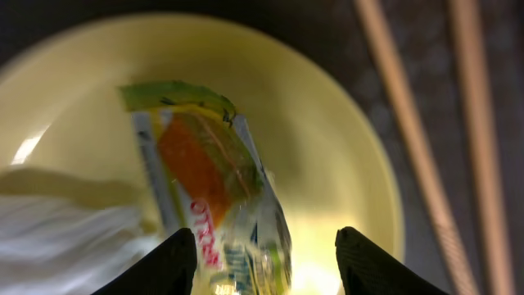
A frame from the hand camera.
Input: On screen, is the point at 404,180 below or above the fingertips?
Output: Above.
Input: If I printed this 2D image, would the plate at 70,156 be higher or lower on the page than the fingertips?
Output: Higher.
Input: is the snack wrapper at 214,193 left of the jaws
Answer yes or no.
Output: Yes.
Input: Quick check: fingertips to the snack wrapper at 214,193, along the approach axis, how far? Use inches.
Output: 0.6
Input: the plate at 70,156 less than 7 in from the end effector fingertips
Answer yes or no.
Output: Yes.
